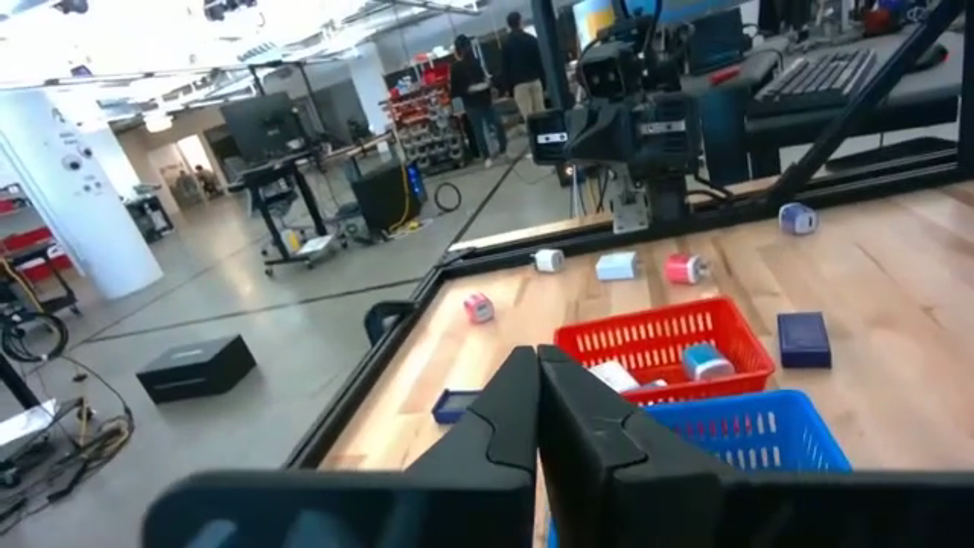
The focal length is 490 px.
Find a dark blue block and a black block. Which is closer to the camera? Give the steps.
Dark blue block: pixel (802, 335), depth ≈ 40.8 cm
Black block: pixel (201, 367), depth ≈ 259.8 cm
Comparison: 40.8 < 259.8
Closer: dark blue block
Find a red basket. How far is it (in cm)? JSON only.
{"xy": [641, 340], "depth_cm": 44.2}
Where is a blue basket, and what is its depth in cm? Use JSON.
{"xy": [763, 431], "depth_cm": 31.1}
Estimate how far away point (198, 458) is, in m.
2.109
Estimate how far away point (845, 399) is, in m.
0.356
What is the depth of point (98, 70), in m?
4.597
